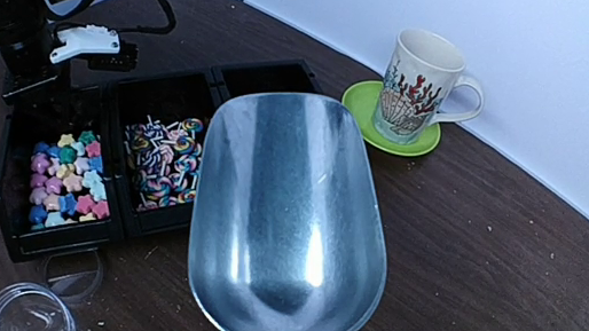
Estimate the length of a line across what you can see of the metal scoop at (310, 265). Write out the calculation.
Actual size: about 5.7 cm
Edges: (189, 265), (385, 265)
Apparent size = 385 - 189 = 196 px
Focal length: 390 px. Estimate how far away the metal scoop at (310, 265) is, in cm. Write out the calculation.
Distance = focal length * actual size / apparent size = 390 * 5.7 / 196 = 11.3 cm
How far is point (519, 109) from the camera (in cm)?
52.3
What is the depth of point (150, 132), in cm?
44.4
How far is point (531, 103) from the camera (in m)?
0.51
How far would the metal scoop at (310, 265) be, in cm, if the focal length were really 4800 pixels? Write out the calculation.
Distance = focal length * actual size / apparent size = 4800 * 5.7 / 196 = 139.6 cm
